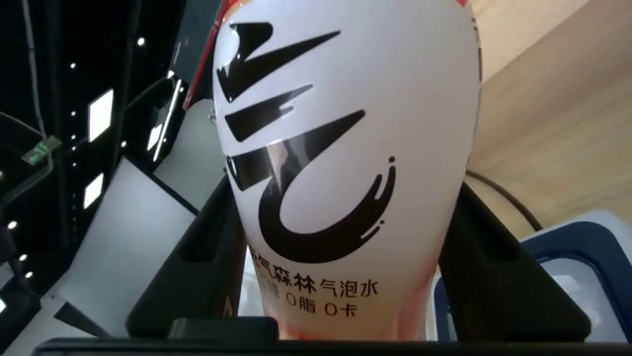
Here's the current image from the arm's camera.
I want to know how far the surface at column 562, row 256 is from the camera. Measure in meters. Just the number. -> 0.138
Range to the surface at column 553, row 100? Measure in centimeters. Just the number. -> 28.6
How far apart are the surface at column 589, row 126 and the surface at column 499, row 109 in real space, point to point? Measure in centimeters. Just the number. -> 11.3
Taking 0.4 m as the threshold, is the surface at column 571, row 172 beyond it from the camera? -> No
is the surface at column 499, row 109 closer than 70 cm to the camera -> Yes
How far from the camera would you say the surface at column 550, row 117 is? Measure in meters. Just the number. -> 0.280
